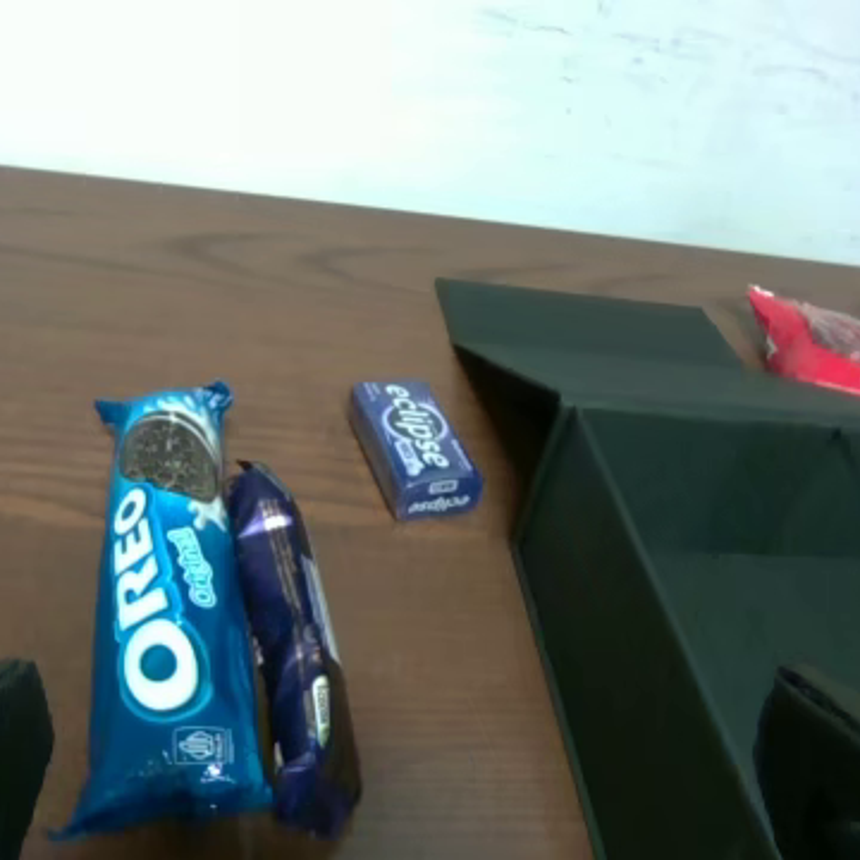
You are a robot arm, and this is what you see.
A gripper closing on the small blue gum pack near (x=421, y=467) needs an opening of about 4.1 cm.
